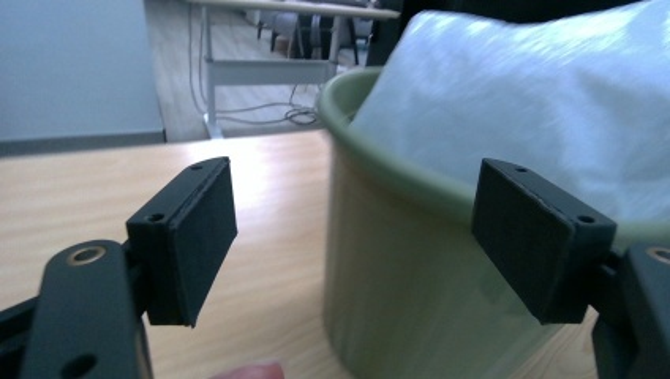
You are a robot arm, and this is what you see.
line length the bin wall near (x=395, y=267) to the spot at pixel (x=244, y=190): 31.9 cm.
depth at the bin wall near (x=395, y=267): 17.5 cm.
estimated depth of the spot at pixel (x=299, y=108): 241.2 cm.
